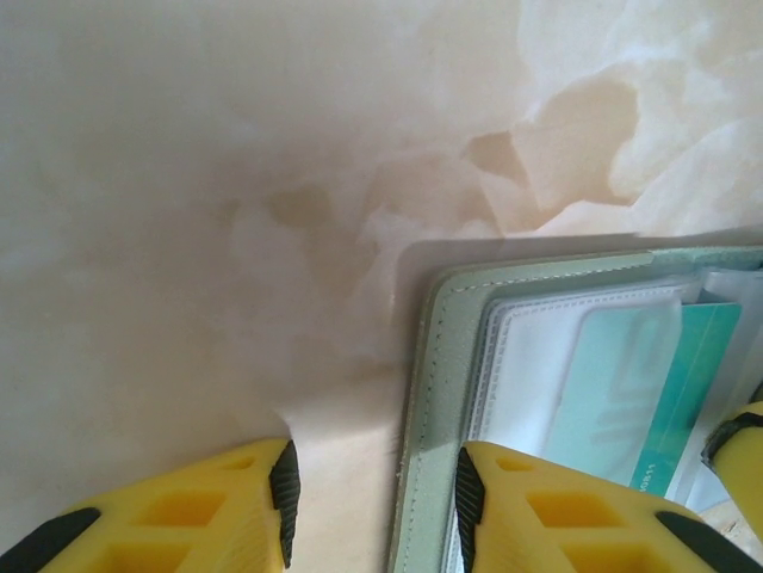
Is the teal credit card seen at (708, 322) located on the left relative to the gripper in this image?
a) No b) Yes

a

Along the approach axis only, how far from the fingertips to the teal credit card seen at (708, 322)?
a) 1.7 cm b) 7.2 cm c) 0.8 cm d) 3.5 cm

d

